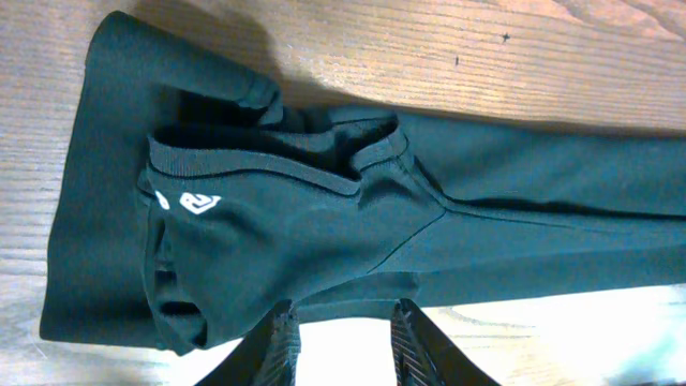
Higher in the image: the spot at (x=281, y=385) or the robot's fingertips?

The robot's fingertips.

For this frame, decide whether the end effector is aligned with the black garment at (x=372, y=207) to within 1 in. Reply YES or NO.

NO.

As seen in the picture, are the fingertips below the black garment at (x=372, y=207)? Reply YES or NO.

YES.

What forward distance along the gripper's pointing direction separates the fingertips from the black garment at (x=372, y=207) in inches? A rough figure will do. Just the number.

5

